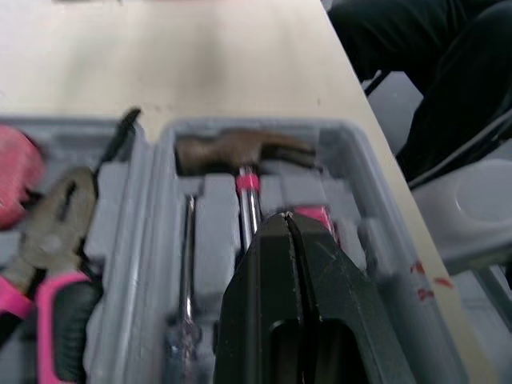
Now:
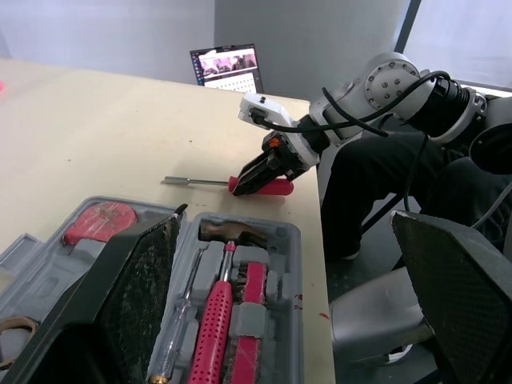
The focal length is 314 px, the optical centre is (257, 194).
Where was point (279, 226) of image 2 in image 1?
[323, 128]
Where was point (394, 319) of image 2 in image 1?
[472, 237]
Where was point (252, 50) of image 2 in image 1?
out of view
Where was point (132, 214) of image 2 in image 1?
[23, 146]
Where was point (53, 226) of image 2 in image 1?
out of view
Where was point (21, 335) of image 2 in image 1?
out of view
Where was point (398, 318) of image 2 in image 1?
[477, 236]
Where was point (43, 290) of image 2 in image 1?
out of view
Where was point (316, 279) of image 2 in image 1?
[409, 215]
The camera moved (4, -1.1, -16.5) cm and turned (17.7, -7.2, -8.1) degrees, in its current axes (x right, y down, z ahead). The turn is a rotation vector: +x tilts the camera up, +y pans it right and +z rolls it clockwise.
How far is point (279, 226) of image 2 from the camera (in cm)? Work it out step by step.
In image 1: (323, 128)
Lens distortion: small
Without the rotation = (323, 128) rotated by (-17.7, 7.2, 8.1) degrees = (367, 238)
Parallax in x = 367 − 279 = 88 px
Pixels from centre = 367 − 257 = 110 px
Depth = (focal length × move right − pixels from centre × move ahead) ÷ parallax = (314 × 4 − 110 × (-16.5)) ÷ 88 = (1256 − (-1815)) ÷ 88 = 3071 ÷ 88 = 34.9 cm
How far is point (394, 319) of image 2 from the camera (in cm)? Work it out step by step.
In image 1: (472, 237)
Lens distortion: small
Without the rotation = (472, 237) rotated by (-17.7, 7.2, 8.1) degrees = (550, 397)
Parallax in x = 550 − 394 = 156 px
Pixels from centre = 550 − 257 = 293 px
Depth = (focal length × move right − pixels from centre × move ahead) ÷ parallax = (314 × 4 − 293 × (-16.5)) ÷ 156 = (1256 − (-4834.5)) ÷ 156 = 6090.5 ÷ 156 = 39.0 cm
